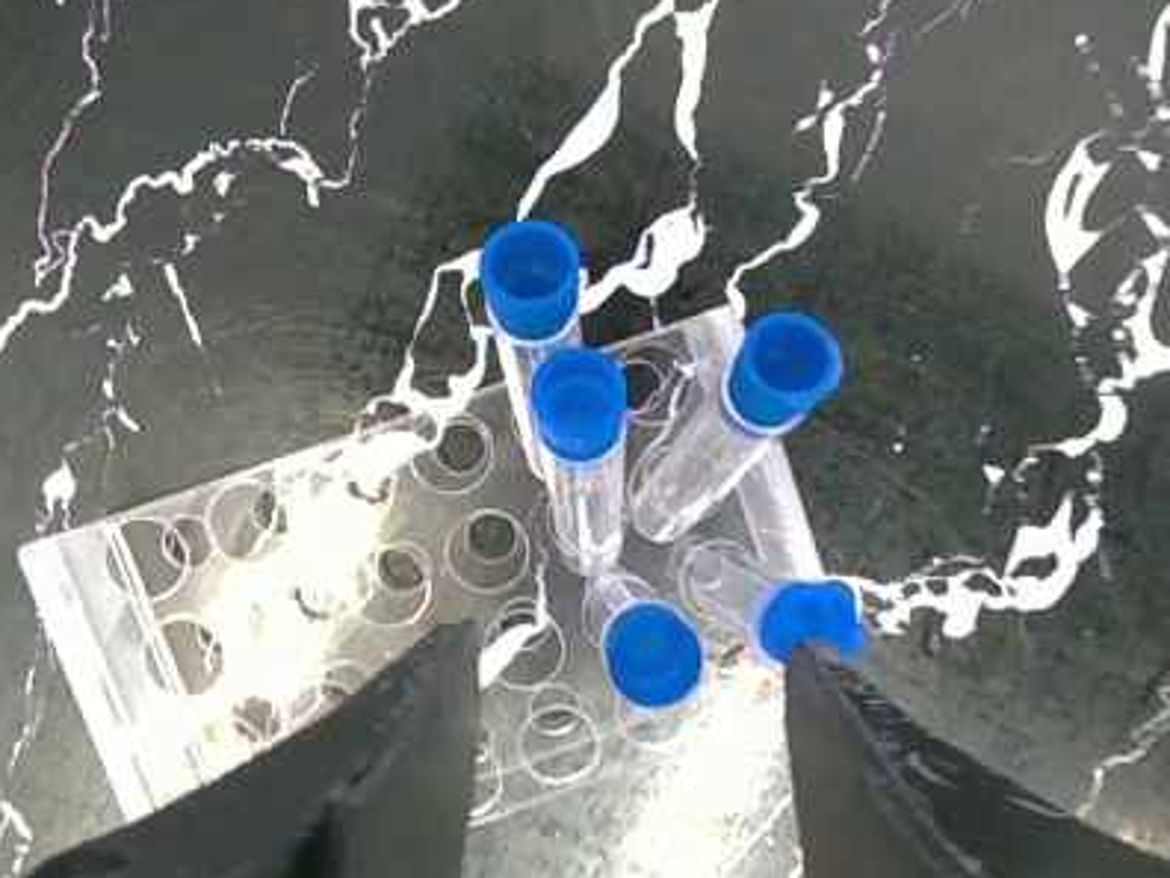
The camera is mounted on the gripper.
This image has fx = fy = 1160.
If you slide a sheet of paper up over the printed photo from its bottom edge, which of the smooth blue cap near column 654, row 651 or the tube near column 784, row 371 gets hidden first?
The smooth blue cap.
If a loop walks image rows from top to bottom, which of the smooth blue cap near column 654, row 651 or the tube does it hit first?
The tube.
